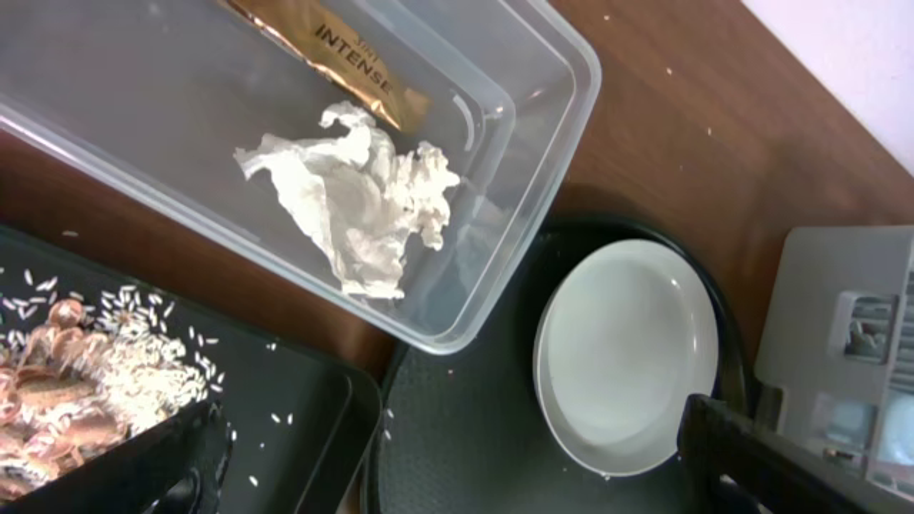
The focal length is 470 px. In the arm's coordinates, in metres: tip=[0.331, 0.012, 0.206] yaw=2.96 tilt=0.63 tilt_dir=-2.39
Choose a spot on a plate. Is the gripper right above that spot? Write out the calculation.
Plate: pixel (626, 336)
Spot straight below the gripper: (321, 323)
Offset right in the picture ~ 0.247 m
Offset up in the picture ~ -0.019 m
Picture right, in the arm's axes = (cos(yaw), sin(yaw)) = (cos(2.96), sin(2.96)) = (-0.984, 0.181)
Picture up, in the arm's axes = (-sin(yaw), cos(yaw)) = (-0.181, -0.984)
Move = offset right * picture right + offset up * picture up = 0.247 * (-0.984, 0.181) + (-0.019) * (-0.181, -0.984) = (-0.240, 0.063) m
Target = tip + move = (0.331, 0.012) + (-0.240, 0.063) = (0.091, 0.075) m
Distance to move = sqrt((-0.240)**2 + 0.063**2) = 0.248 m
Lined up (within 0.02 m)? 0.248 >= 0.02, so no
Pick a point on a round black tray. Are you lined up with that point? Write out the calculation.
Round black tray: pixel (467, 457)
Spot straight below the gripper: (321, 323)
Offset right in the picture ~ 0.103 m
Offset up in the picture ~ -0.099 m
Picture right, in the arm's axes = (cos(yaw), sin(yaw)) = (cos(2.96), sin(2.96)) = (-0.984, 0.181)
Picture up, in the arm's axes = (-sin(yaw), cos(yaw)) = (-0.181, -0.984)
Move = offset right * picture right + offset up * picture up = 0.103 * (-0.984, 0.181) + (-0.099) * (-0.181, -0.984) = (-0.083, 0.116) m
Target = tip + move = (0.331, 0.012) + (-0.083, 0.116) = (0.248, 0.128) m
Distance to move = sqrt((-0.083)**2 + 0.116**2) = 0.143 m
Lined up (within 0.02 m)? 0.143 >= 0.02, so no
